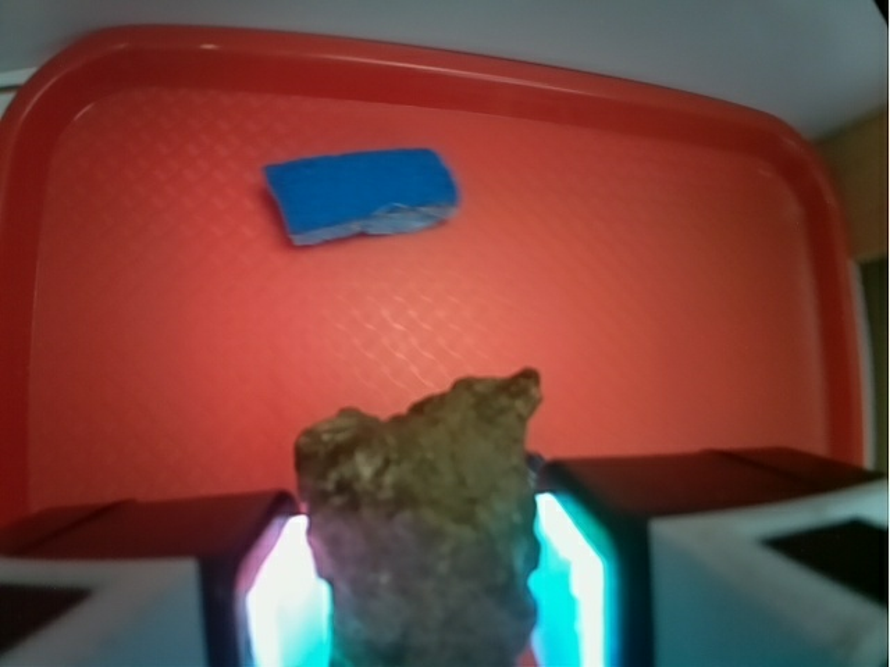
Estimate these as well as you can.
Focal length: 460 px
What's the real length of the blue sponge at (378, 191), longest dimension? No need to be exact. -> approx. 7 centimetres
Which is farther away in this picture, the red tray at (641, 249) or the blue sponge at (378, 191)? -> the red tray
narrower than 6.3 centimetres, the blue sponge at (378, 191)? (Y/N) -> Y
